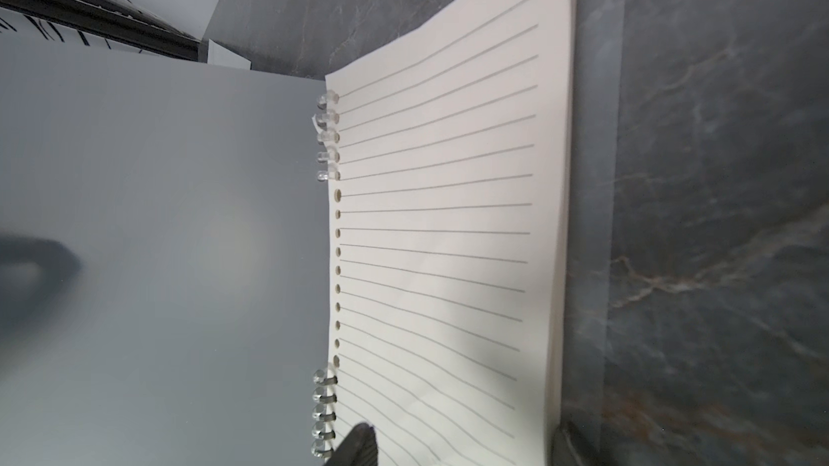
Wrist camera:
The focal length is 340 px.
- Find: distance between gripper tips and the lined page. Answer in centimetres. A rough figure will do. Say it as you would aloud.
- Eight centimetres.
